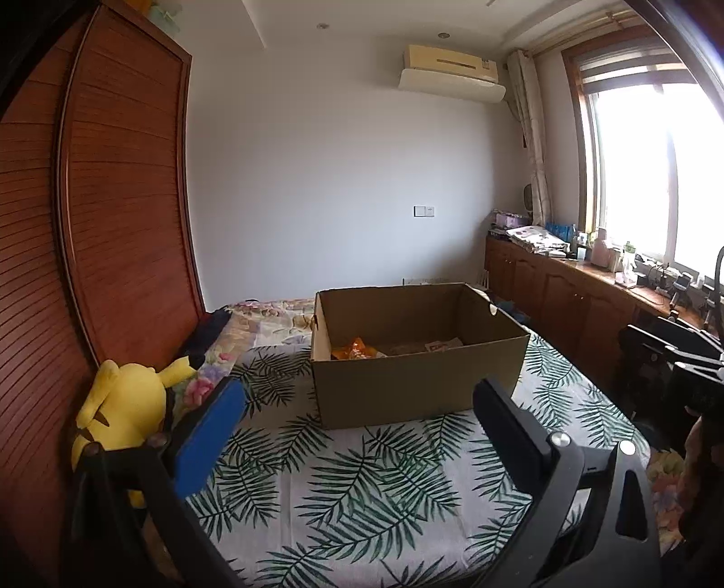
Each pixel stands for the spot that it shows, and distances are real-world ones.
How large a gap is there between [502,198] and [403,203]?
928mm

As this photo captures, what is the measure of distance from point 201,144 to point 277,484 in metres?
2.380

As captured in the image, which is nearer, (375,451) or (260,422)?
(375,451)

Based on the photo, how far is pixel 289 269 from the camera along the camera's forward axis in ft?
7.217

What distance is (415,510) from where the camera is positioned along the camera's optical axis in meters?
0.237

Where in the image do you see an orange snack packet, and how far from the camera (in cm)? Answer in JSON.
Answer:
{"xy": [358, 349], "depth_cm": 52.5}

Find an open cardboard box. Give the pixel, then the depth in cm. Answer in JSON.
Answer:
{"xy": [420, 376], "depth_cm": 33.8}

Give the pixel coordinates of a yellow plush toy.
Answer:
[119, 407]

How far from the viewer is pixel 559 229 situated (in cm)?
160.9

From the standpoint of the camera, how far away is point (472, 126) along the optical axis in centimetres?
187.6

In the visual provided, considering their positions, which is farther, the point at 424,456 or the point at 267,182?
the point at 267,182

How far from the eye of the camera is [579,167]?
52.76 inches

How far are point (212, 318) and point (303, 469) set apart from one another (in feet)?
3.619

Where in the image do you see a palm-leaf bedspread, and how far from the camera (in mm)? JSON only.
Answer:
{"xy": [362, 488], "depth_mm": 271}

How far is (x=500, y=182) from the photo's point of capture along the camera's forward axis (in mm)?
2063

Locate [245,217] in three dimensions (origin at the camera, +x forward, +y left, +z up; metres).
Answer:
(1.997, 0.909, 0.657)

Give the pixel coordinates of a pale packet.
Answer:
(441,345)

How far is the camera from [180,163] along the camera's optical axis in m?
0.955

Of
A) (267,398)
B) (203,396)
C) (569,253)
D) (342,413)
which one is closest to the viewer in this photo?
(342,413)

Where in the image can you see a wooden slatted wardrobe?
[122,190]

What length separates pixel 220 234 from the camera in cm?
201.8

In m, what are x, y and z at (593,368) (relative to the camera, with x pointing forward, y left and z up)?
(1.102, -1.289, -0.376)

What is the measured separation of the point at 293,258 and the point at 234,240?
0.520 metres
